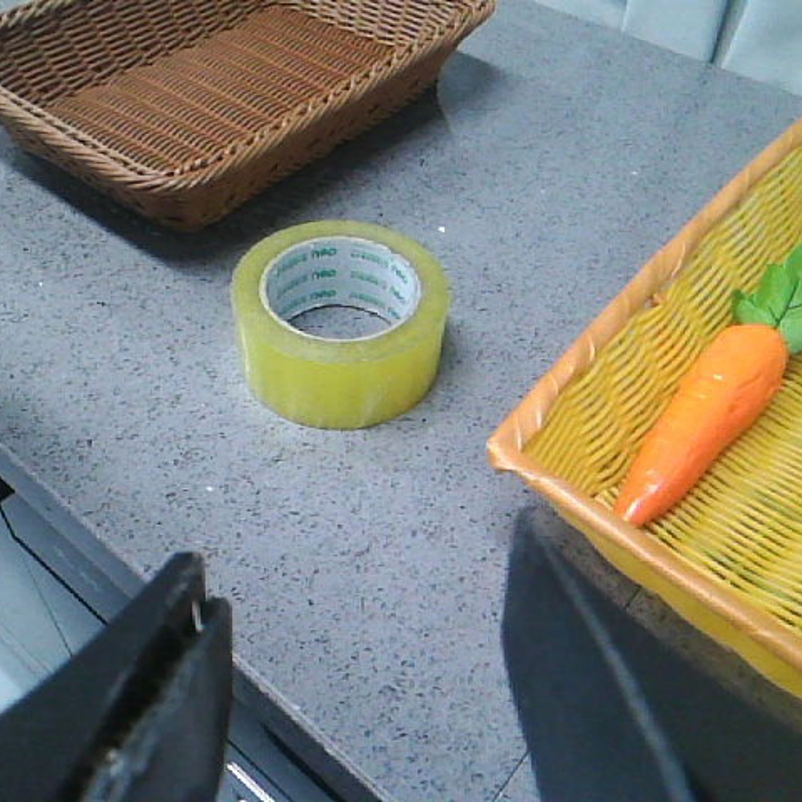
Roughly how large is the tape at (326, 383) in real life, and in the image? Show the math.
True size ≈ 10.0 cm
Opposite edges: (238, 324), (443, 324)
Size in the image = 443 - 238 = 205 px
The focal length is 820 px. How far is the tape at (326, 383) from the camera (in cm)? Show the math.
Depth = focal length · true size / size in the image = 820 · 10.0 / 205 = 40.0 cm
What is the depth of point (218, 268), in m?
0.499
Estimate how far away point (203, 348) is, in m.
0.453
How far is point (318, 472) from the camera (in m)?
0.398
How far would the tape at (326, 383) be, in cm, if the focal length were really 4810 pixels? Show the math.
Depth = focal length · true size / size in the image = 4810 · 10.0 / 205 = 234.6 cm
